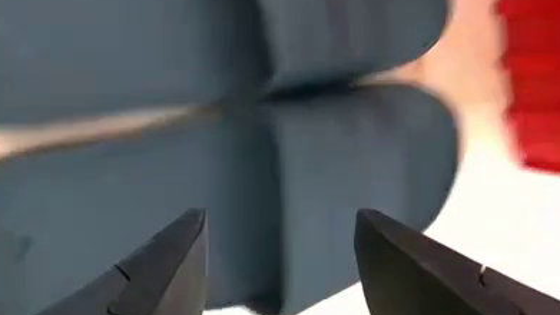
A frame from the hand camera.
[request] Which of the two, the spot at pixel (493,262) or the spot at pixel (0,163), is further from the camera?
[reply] the spot at pixel (493,262)
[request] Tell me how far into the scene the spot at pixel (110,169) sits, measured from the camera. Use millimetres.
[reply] 186mm
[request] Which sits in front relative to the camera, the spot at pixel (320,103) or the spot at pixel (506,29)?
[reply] the spot at pixel (320,103)
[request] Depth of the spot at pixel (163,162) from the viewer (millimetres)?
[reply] 194mm
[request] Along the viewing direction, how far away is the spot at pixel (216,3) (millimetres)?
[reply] 193mm
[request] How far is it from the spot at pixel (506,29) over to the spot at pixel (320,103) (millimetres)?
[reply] 128mm
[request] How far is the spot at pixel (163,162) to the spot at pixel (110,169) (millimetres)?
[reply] 22mm
